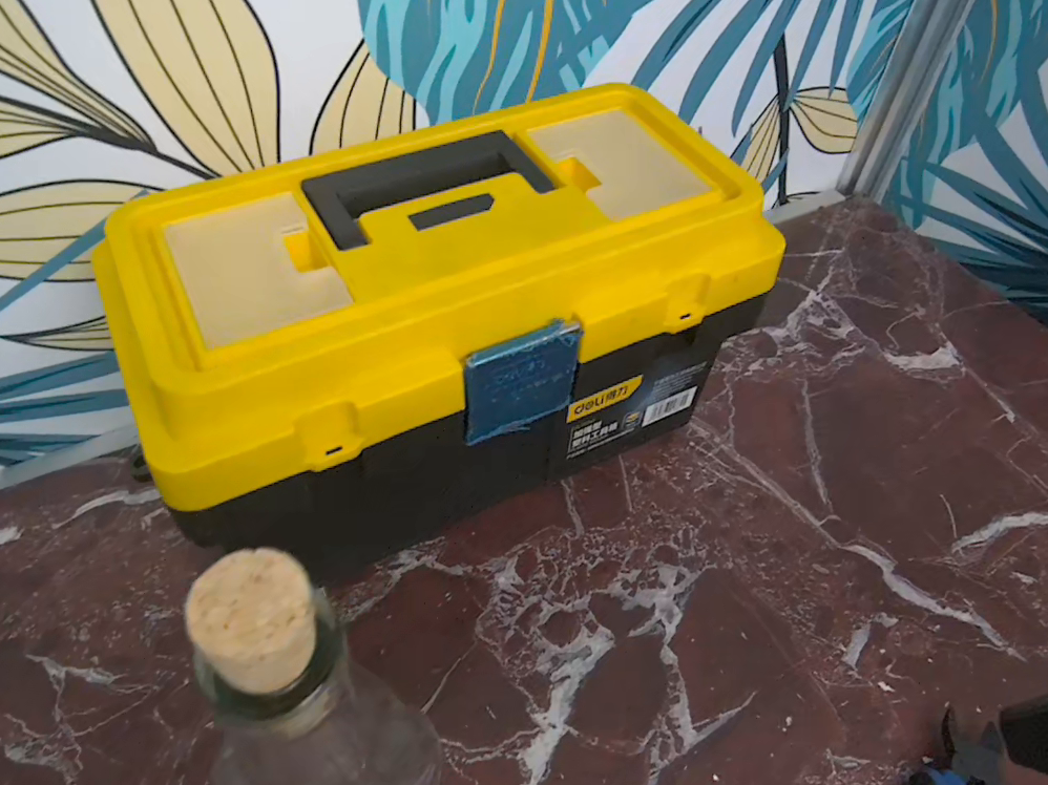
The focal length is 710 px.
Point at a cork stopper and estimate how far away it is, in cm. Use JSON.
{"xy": [250, 616], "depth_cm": 13.0}
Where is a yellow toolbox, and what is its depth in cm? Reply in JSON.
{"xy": [411, 319], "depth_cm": 32.3}
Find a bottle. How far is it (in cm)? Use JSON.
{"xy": [327, 769], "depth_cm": 16.7}
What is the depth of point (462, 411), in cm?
35.9
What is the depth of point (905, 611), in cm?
45.0
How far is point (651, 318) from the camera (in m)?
0.38
